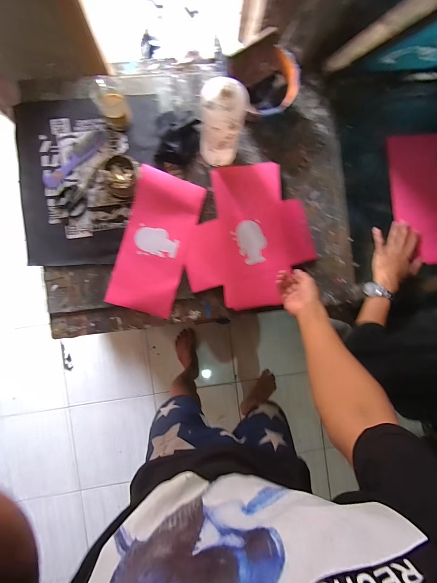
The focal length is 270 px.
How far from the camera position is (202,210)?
0.715m

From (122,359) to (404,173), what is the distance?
132.3 cm

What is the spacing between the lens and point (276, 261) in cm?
70.2

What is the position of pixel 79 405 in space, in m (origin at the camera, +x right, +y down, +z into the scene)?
(-0.676, 0.552, 1.332)

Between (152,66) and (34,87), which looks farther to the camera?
(152,66)

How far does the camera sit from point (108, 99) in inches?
24.26

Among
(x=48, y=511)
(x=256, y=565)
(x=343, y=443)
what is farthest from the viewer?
(x=48, y=511)

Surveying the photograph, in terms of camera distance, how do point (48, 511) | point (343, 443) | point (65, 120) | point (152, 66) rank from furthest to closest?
point (48, 511) → point (152, 66) → point (65, 120) → point (343, 443)

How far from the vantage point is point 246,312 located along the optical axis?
53.68 inches

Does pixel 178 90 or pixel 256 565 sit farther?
pixel 178 90

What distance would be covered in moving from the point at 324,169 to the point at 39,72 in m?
0.767

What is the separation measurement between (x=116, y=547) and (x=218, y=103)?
25.88 inches

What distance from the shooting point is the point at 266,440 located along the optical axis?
60.8cm

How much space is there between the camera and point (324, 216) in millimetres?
753

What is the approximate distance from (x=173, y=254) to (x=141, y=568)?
58.4cm

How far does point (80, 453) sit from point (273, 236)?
137.7cm

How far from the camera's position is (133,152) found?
694 mm

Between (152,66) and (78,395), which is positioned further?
(78,395)

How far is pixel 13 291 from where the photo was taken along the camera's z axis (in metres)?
1.577

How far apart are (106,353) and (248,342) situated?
69.8 centimetres

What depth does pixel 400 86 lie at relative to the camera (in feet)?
2.665

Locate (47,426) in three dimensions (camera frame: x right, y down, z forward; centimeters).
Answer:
(-81.9, 64.9, 131.6)

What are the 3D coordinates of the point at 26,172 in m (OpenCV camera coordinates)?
(-0.473, -0.292, 0.674)
